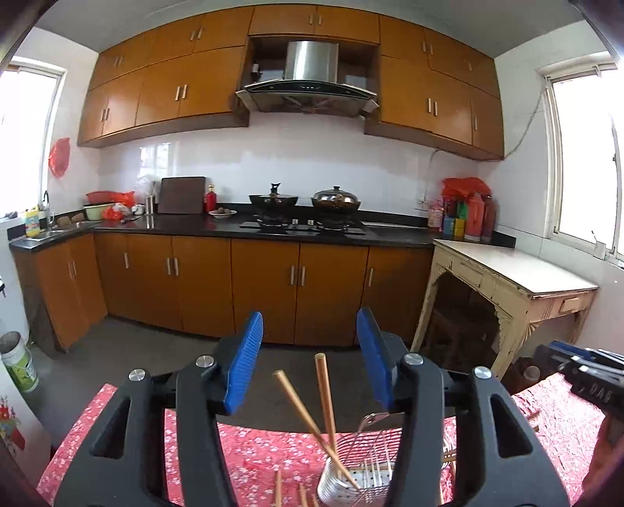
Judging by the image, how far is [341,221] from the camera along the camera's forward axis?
1.494 metres

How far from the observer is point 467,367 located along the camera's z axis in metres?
1.117

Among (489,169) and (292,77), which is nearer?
(292,77)

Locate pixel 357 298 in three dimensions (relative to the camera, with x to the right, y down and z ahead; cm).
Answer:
(26.4, 25.8, 134.9)

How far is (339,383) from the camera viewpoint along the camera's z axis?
116.1 cm

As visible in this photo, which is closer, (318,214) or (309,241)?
(309,241)

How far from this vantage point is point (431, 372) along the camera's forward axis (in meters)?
0.067

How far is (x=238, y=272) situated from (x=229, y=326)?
36.9 cm

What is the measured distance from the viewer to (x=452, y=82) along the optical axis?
3.845 feet

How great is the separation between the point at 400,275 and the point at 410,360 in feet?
4.394

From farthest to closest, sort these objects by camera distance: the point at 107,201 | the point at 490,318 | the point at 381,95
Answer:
the point at 107,201 > the point at 381,95 > the point at 490,318

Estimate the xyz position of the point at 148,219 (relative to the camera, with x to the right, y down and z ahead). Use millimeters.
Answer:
(-1174, -243, 1431)

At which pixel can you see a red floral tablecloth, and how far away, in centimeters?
[249, 452], 26.8 centimeters

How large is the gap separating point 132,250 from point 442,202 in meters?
2.259

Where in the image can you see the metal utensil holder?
[350,479]

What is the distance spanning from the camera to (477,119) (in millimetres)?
1248

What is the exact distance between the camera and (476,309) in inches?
44.59

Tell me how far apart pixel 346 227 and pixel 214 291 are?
89.5 cm

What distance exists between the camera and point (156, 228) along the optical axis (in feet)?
4.021
